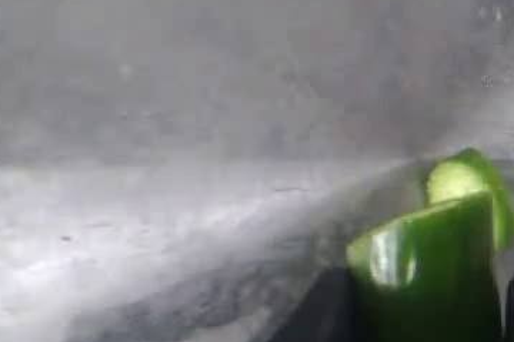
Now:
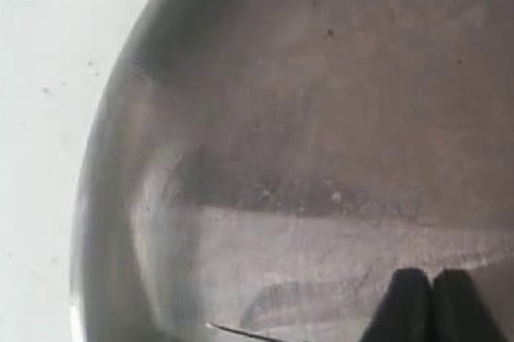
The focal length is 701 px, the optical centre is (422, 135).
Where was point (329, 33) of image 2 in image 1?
out of view
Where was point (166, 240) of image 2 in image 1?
out of view
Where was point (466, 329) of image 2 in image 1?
on the gripper
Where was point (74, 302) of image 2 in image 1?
out of view
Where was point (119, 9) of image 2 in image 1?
out of view
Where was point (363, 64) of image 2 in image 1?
out of view
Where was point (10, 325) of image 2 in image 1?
out of view
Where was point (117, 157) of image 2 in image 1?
out of view
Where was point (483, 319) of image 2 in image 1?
on the gripper
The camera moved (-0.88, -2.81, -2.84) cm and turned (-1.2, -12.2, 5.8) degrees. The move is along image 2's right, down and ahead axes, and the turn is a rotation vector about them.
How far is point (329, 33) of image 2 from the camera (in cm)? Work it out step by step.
In image 1: out of view, so can't triangulate
Depth by eye ≈ 19.6 cm
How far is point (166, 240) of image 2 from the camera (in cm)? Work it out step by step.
In image 1: out of view, so can't triangulate
Depth by eye ≈ 18.6 cm
